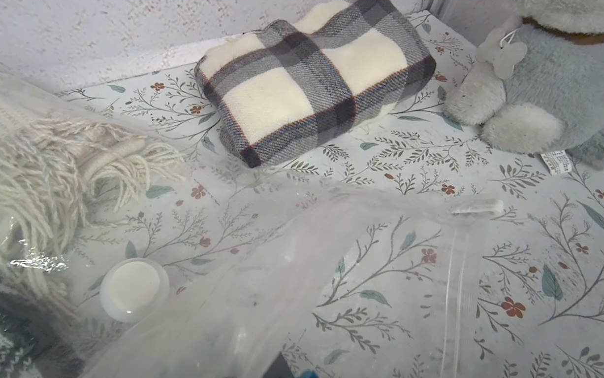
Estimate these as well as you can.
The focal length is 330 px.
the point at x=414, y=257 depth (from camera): 326 mm
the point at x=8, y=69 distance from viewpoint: 391 mm
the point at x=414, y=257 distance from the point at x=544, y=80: 214 mm
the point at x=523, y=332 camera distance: 298 mm
